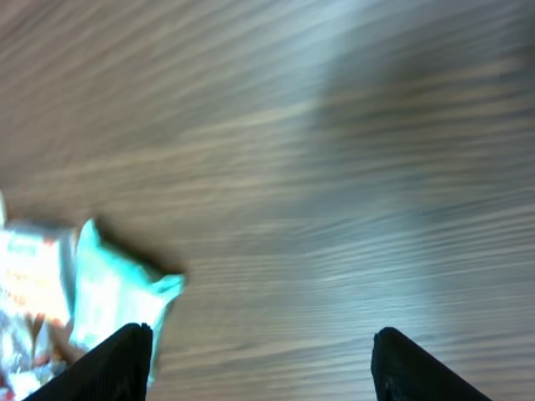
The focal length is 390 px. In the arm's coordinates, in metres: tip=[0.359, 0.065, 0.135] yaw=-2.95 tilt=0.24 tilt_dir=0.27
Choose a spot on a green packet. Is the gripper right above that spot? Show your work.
Green packet: at (120, 298)
Spot straight below the gripper: (326, 158)
Offset right in the picture ≈ -0.134 m
Offset up in the picture ≈ -0.107 m
Picture right, in the arm's axes = (cos(yaw), sin(yaw)) = (cos(-2.95), sin(-2.95)) = (-0.982, -0.190)
Picture up, in the arm's axes = (-sin(yaw), cos(yaw)) = (0.190, -0.982)
Move = offset right × picture right + offset up × picture up = -0.134 × (-0.982, -0.190) + (-0.107) × (0.190, -0.982) = (0.111, 0.131) m
Goal = tip + move = (0.359, 0.065) + (0.111, 0.131) = (0.470, 0.196) m
Distance to move = √(0.111² + 0.131²) = 0.172 m
Lined up (within 0.02 m)? 0.172 ≥ 0.02, so no
